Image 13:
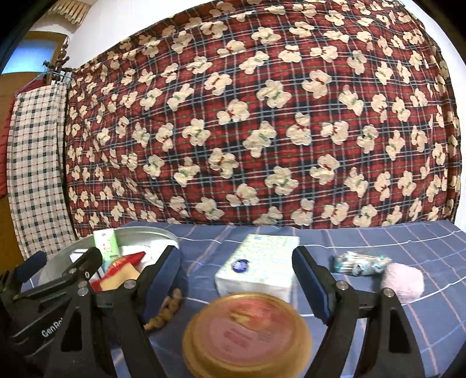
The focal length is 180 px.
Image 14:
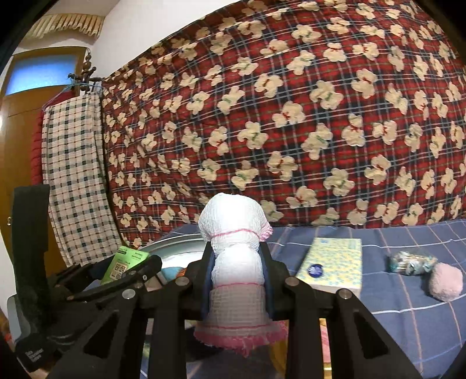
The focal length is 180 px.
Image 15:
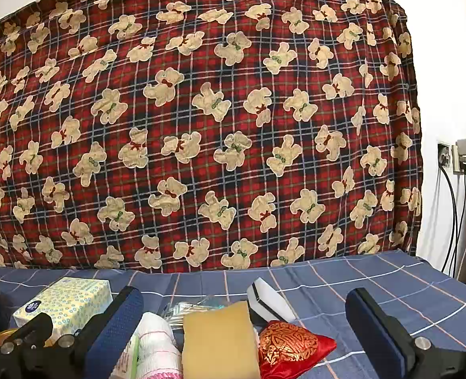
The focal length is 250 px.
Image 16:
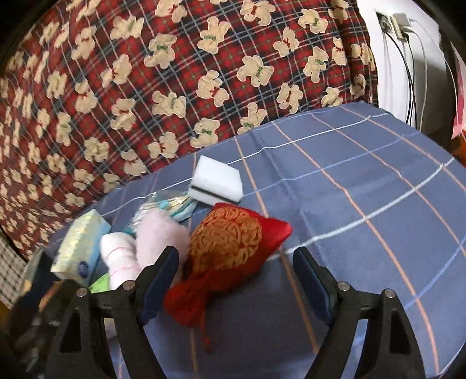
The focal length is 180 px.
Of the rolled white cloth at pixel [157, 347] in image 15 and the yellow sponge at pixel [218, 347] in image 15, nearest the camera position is the yellow sponge.
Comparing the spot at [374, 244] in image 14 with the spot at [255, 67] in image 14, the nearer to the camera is the spot at [374, 244] in image 14.
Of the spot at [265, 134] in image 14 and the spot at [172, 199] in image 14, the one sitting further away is the spot at [172, 199] in image 14.
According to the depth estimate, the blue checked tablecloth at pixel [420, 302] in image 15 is 0.272 m from the camera.
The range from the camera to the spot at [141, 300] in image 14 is 0.067 m.
